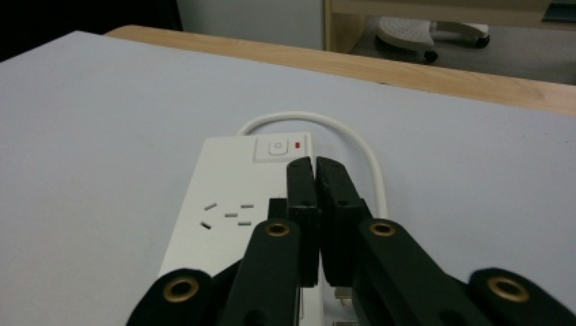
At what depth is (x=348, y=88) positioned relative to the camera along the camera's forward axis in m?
0.309

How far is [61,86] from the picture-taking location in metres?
0.379

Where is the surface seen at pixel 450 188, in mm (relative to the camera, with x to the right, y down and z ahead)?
(114, 18, 206)

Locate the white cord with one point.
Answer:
[359, 139]

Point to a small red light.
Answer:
[298, 144]

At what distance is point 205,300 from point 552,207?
22.8cm

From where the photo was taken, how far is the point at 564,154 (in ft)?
0.716

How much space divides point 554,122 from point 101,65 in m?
0.524

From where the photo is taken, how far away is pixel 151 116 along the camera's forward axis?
30.8 centimetres

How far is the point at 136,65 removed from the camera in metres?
0.402

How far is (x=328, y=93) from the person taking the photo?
0.307 metres

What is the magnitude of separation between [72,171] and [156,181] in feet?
0.280

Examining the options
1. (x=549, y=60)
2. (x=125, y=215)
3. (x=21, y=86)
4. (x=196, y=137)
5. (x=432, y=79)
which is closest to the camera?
(x=125, y=215)

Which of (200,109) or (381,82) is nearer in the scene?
(200,109)

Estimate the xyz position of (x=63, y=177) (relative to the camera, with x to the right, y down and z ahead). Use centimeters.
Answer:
(-19.3, 1.3, 25.2)

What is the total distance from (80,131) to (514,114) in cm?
41.2

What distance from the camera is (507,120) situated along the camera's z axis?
0.251 metres

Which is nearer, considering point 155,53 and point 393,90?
point 393,90

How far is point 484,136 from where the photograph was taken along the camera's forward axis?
0.786ft
